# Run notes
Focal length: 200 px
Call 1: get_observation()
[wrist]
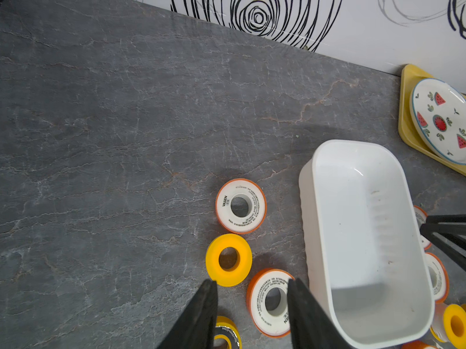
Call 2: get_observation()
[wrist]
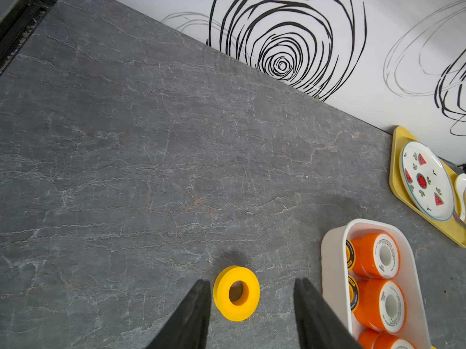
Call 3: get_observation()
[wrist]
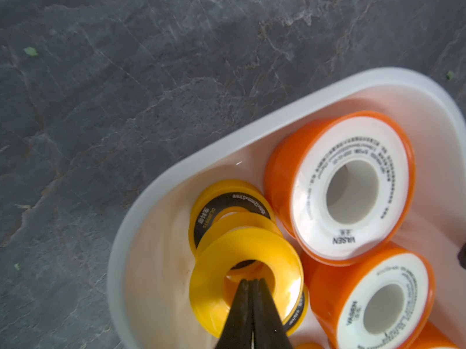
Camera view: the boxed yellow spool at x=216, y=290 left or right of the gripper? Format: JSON {"value": "left"}
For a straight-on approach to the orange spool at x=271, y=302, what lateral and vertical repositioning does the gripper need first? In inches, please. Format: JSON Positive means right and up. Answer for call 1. {"right_in": 1.0, "up_in": -7.0}
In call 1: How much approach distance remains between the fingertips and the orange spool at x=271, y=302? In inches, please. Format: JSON {"value_in": 4.1}
